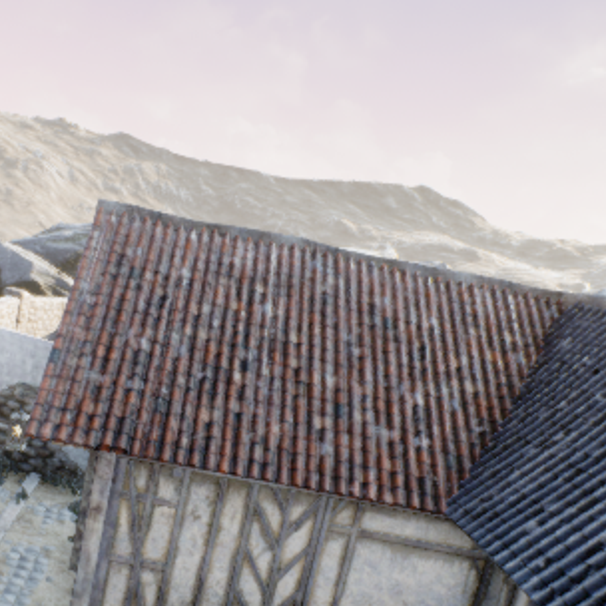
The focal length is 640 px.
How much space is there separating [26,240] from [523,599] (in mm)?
25371

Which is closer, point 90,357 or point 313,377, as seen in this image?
point 90,357

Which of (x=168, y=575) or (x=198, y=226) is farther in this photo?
(x=198, y=226)

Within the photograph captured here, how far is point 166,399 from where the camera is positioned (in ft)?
26.8

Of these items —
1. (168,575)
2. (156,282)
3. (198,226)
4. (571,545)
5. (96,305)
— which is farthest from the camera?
(198,226)

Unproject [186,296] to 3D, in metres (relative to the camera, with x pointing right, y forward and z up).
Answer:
(-1.78, 9.41, 0.09)

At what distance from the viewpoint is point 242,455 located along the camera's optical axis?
26.0ft

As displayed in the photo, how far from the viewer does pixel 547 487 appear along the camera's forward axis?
761 centimetres

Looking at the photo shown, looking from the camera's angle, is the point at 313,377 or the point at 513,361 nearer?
the point at 313,377

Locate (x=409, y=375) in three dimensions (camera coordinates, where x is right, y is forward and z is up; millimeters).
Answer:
(1455, 9631, -1094)

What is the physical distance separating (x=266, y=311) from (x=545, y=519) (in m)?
4.46

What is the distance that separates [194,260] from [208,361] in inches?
77.6

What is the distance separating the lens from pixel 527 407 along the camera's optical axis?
9.46 m

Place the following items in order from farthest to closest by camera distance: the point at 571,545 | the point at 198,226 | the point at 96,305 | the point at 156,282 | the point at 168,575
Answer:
the point at 198,226 → the point at 156,282 → the point at 96,305 → the point at 168,575 → the point at 571,545

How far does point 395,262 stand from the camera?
11014 mm

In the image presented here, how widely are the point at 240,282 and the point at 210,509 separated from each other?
355 cm

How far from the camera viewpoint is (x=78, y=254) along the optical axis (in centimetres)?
2788

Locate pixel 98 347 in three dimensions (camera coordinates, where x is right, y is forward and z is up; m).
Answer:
(-2.79, 8.30, -0.61)

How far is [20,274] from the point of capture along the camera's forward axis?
22.9 metres

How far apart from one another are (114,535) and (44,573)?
2.82 meters

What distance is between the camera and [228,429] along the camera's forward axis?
318 inches

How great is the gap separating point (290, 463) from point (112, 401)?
2410mm

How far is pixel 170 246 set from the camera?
9.99 m
